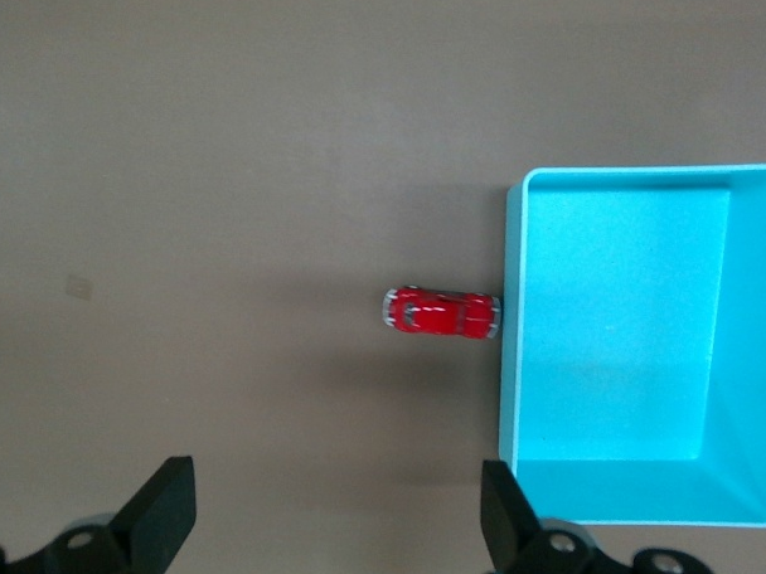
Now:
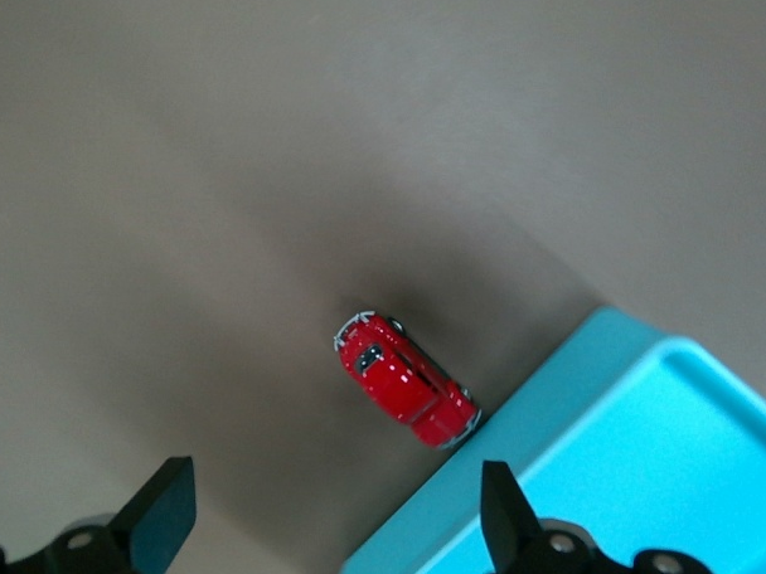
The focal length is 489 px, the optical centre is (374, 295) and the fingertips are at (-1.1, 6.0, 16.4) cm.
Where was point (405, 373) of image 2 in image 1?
[436, 305]
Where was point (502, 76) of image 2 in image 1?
[359, 123]
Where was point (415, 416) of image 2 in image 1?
[459, 325]
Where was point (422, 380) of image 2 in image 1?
[448, 302]
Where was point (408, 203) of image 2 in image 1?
[365, 220]
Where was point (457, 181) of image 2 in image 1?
[380, 189]
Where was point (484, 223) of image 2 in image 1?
[411, 198]
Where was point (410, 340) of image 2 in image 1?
[425, 290]
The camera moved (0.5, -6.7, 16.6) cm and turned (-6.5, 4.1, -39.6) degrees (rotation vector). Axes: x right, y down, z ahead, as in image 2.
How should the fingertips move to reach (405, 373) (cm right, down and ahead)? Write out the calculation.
Same point in image 1: (436, 305)
Lens distortion: small
Without the rotation = (436, 305) rotated by (6.5, -4.1, 39.6) degrees = (401, 279)
Shift in y = 279 - 373 = -94 px
Pixels from centre = 279 - 295 = -16 px
Depth = (focal length * move down - pixels from centre * move ahead) / shift = (489 * (-6.7) - (-16) * 16.6) / (-94) = (-3276.3 - (-265.6)) / (-94) = -3010.7 / (-94) = 32.0 cm
Right of the camera = (x - centre x) * depth / focal length = (405 - 374) * 32.0 / 489 = 2.0 cm
Down from the camera = (y - centre y) * depth / focal length = (373 - 295) * 32.0 / 489 = 5.1 cm
From the fingertips = (right, down, depth) - fingertips = (2.0, 5.1, 32.0) - (-1.1, 6.0, 16.4) = (3.1, -0.9, 15.6) cm
Between the fingers? no
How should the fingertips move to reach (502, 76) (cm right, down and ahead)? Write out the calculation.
Same point in image 1: (359, 123)
Lens distortion: small
Without the rotation = (359, 123) rotated by (6.5, -4.1, 39.6) degrees = (462, 83)
Shift in x = 462 - 502 = -40 px
Pixels from centre = 462 - 374 = 88 px
Depth = (focal length * move right - pixels from centre * move ahead) / shift = (489 * 0.5 - 88 * 16.6) / (-40) = (244.5 - 1460.8) / (-40) = -1216.3 / (-40) = 30.4 cm
Right of the camera = (x - centre x) * depth / focal length = (502 - 374) * 30.4 / 489 = 8.0 cm
Down from the camera = (y - centre y) * depth / focal length = (76 - 295) * 30.4 / 489 = -13.6 cm
From the fingertips = (right, down, depth) - fingertips = (8.0, -13.6, 30.4) - (-1.1, 6.0, 16.4) = (9.1, -19.6, 14.0) cm
Between the fingers? no
